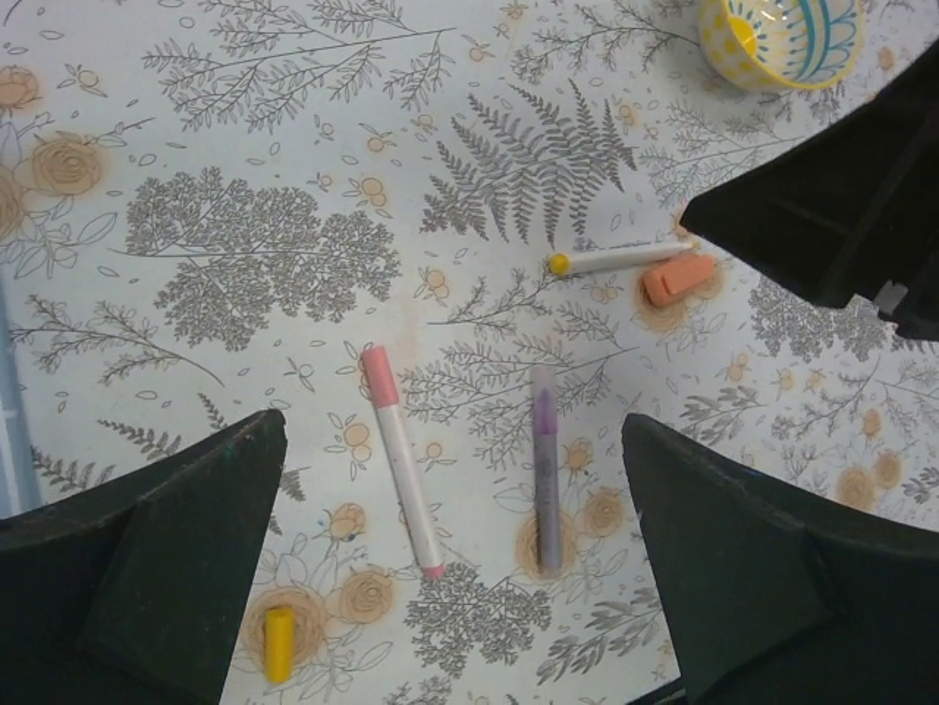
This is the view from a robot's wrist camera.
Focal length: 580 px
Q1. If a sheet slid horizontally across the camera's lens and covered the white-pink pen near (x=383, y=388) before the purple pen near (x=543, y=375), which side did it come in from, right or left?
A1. Left

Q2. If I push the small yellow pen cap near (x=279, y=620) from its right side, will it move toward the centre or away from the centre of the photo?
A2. Away from the centre

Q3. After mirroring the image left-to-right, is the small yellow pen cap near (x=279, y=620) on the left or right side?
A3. Right

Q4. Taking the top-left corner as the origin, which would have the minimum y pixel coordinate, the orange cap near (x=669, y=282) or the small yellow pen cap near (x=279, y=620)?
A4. The orange cap

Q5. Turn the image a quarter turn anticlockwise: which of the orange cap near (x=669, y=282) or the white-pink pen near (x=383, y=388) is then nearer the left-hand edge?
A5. The orange cap

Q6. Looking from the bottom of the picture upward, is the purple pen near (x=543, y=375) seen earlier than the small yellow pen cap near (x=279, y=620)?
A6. No

